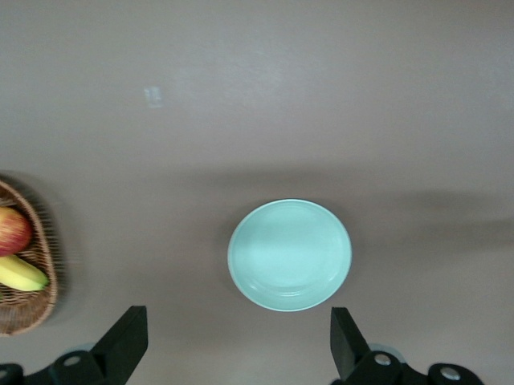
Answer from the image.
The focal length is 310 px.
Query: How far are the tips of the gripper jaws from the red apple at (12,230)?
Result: 44.9 centimeters.
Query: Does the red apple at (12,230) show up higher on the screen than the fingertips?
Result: Yes.
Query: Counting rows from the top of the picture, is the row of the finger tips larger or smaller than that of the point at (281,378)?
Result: Smaller.
